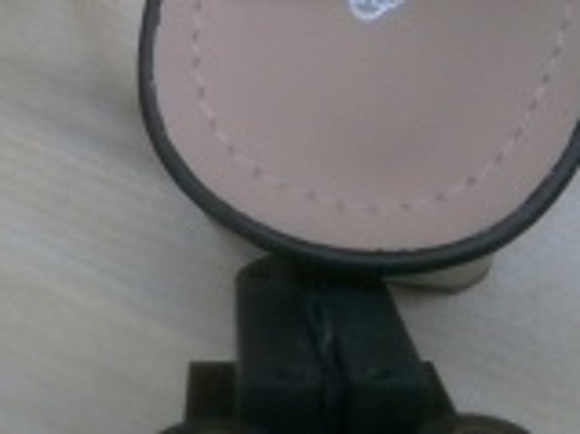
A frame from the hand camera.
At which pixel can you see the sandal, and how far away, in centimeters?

406,27, 9.6 centimetres

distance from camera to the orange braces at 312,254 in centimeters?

I can't spot any orange braces.

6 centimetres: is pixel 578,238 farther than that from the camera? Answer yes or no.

Yes

